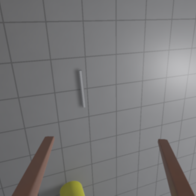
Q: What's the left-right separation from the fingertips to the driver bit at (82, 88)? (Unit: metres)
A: left by 0.039 m
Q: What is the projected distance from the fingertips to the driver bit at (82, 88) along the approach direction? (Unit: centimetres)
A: approx. 13.7 cm
